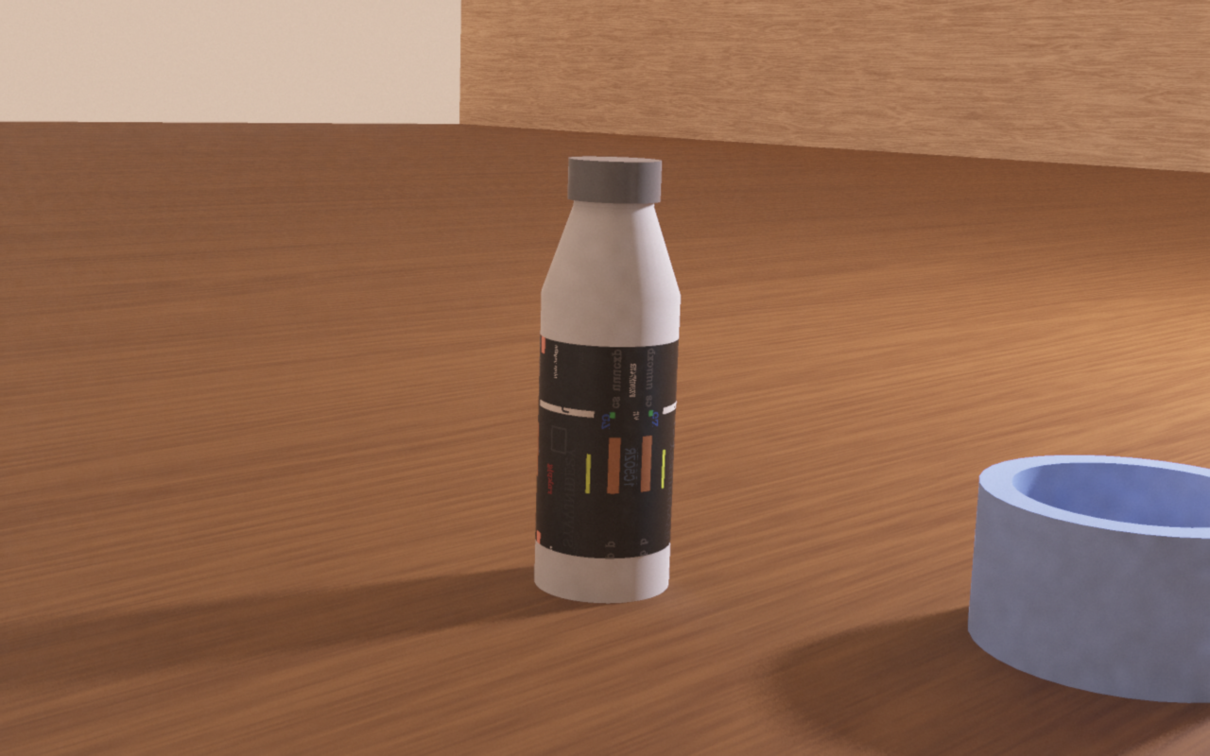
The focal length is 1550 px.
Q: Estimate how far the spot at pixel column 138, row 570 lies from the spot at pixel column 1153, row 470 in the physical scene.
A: 33.8 cm
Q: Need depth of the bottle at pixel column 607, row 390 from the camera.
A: 48.8 cm
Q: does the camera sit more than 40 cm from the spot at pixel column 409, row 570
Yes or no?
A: Yes
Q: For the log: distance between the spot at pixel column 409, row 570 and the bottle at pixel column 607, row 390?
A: 10.0 cm
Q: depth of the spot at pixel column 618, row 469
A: 49.4 cm
